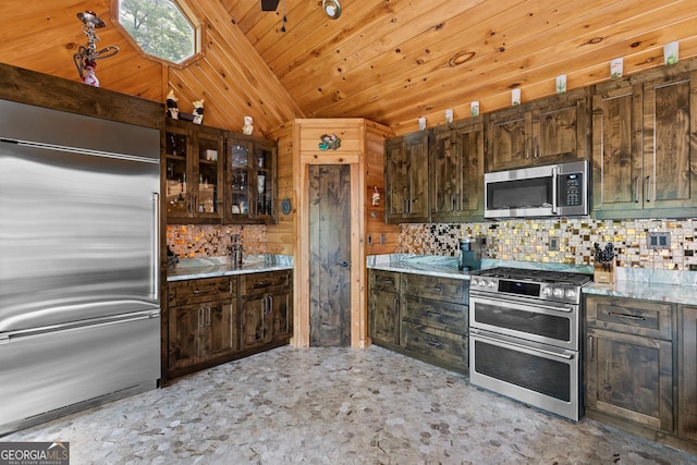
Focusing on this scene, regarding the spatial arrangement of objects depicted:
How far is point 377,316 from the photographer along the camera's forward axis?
12.4 feet

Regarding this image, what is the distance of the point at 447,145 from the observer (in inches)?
135

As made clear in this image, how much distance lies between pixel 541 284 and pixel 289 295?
2579 mm

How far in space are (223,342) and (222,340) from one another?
3cm

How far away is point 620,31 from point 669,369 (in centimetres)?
228

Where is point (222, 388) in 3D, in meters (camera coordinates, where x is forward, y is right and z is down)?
(2.83, -1.06, 1.32)

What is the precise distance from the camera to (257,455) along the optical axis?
198 centimetres

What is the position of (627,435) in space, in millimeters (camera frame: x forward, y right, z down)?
(2156, 1795, 1302)

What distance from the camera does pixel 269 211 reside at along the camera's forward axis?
13.5ft

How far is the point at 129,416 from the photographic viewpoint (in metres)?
2.38

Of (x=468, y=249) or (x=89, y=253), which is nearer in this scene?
(x=89, y=253)

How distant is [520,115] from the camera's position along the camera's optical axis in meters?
2.90

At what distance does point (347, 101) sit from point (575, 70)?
2230mm

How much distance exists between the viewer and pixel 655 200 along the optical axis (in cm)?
228

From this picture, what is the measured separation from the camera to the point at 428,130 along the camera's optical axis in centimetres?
356

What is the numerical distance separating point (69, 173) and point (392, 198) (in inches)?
116

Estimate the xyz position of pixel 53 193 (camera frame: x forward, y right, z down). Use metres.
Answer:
(2.29, -2.01, -0.27)

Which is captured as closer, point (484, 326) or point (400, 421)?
point (400, 421)

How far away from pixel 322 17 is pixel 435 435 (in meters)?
3.56

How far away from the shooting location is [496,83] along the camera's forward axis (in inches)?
122

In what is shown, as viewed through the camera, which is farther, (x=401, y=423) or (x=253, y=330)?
(x=253, y=330)
